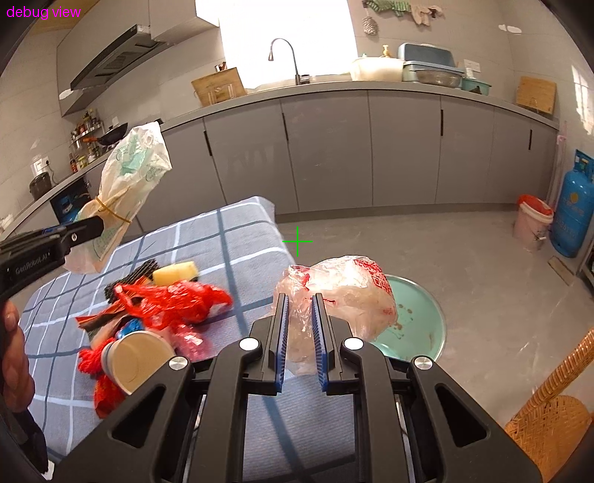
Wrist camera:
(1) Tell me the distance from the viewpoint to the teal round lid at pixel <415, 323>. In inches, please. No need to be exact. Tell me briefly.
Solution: Approximately 16 inches.
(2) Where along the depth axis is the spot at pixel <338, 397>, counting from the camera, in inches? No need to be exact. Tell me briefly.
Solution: Depth: 7 inches.
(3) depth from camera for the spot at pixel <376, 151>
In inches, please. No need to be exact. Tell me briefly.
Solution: Roughly 41 inches.
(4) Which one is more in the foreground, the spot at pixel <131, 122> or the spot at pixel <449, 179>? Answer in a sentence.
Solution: The spot at pixel <449, 179> is the nearer one.
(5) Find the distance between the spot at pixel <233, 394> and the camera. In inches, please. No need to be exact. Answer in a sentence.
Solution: It's roughly 2 inches from the lens.
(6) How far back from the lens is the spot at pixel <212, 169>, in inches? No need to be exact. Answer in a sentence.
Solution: It's 46 inches away.
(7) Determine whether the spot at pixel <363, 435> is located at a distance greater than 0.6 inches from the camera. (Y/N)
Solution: Y
